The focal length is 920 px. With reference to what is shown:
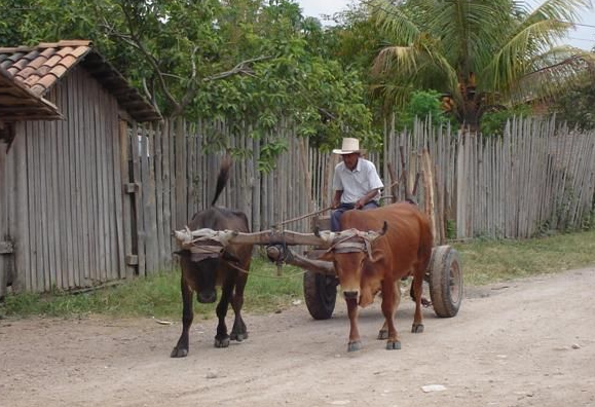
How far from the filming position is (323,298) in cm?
1094

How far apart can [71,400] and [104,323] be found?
3.81 m

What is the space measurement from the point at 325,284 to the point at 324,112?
4.34 metres

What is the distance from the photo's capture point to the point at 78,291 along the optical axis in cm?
1254

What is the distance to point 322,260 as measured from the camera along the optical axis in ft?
29.9

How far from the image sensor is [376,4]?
2231 cm

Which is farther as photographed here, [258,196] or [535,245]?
[535,245]

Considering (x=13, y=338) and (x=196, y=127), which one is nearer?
(x=13, y=338)

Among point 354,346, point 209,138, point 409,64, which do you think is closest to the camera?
point 354,346

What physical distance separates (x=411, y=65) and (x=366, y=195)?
1175 centimetres

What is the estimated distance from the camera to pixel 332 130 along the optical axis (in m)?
14.9

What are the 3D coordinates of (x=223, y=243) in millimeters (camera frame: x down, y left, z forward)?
(387, 723, 8986)

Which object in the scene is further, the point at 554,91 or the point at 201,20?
the point at 554,91

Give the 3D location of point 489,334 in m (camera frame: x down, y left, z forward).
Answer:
(1.35, -1.98, 9.50)

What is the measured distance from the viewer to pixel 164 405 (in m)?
7.08

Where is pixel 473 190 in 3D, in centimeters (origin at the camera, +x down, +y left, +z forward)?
(-26, -355, 1854)

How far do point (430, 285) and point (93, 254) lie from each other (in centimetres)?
495

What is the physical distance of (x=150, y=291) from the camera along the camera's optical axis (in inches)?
484

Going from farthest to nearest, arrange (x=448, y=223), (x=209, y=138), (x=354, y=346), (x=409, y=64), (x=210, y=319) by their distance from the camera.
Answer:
(x=409, y=64), (x=448, y=223), (x=209, y=138), (x=210, y=319), (x=354, y=346)

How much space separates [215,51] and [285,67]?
4.33ft

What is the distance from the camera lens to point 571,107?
25799 millimetres

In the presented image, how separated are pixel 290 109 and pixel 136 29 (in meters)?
2.57

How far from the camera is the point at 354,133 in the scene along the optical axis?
14832 millimetres
